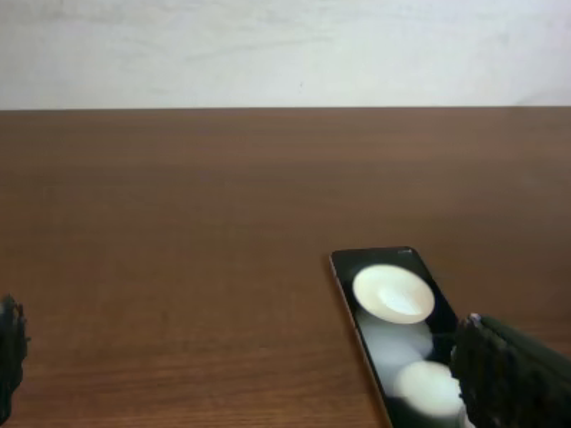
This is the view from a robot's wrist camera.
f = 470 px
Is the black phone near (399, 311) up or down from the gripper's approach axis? down
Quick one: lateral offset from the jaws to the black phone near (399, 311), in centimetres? 10.2 cm to the right
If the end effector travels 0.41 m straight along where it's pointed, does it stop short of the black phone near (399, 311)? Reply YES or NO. NO
